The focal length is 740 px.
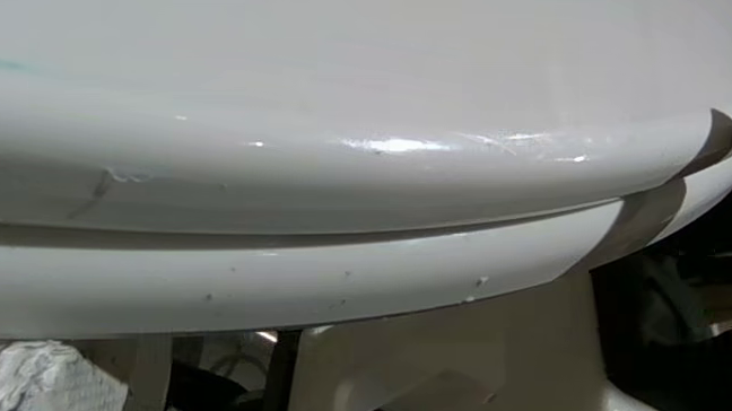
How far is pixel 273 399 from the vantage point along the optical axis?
48.8 cm

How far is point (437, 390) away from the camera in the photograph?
1.445 feet

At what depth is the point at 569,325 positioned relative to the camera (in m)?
0.310

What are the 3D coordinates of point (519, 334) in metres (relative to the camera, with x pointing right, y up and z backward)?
(0.070, -0.058, -0.338)

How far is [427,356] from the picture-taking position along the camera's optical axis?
42.4 centimetres

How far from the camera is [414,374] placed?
1.414ft

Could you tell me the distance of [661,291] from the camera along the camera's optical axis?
30.6 centimetres

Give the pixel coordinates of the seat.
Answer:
[176, 281]

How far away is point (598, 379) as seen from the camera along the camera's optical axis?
0.287 meters

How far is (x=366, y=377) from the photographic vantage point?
0.449 metres
